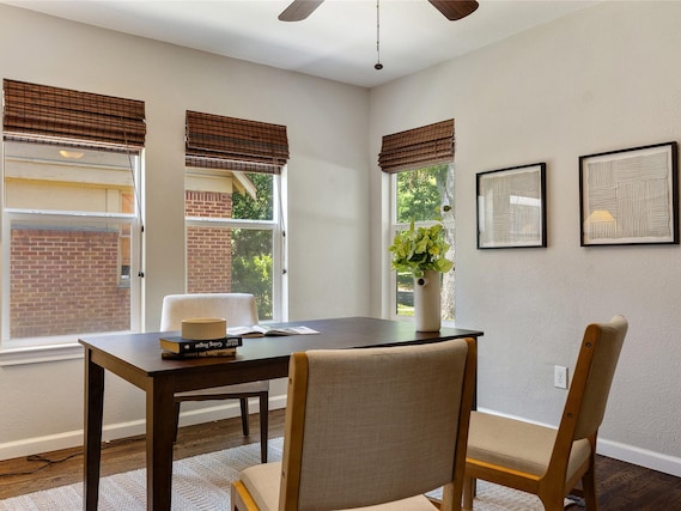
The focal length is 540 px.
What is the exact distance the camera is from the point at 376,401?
110cm

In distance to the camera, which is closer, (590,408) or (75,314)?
(590,408)

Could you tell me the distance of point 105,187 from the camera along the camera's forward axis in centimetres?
323

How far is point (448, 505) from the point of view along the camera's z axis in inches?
49.9

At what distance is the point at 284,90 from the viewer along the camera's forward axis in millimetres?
3892

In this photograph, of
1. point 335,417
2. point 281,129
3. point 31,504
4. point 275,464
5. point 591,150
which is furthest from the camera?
point 281,129

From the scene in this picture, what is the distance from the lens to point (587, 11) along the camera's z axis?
2.93 metres

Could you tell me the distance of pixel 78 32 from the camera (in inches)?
122

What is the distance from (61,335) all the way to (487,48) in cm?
311

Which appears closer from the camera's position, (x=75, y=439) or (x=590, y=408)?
(x=590, y=408)

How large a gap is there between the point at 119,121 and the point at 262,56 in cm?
106

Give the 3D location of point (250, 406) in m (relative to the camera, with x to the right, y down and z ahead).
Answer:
(-0.61, 1.03, 3.72)

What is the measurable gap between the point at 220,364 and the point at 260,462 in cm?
142

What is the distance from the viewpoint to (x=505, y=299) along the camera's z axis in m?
3.34

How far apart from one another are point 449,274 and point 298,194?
1.22 m

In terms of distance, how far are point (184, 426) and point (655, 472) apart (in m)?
2.64

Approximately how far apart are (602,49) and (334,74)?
185 cm

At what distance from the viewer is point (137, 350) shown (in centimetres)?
182

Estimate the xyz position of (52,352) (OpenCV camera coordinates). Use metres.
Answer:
(-1.58, 0.53, 2.98)

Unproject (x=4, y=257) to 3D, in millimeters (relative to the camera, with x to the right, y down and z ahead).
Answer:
(-1786, 13, 2893)

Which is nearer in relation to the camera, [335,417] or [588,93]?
[335,417]

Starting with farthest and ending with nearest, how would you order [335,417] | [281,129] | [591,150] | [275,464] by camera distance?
[281,129] → [591,150] → [275,464] → [335,417]

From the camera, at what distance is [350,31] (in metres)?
3.22
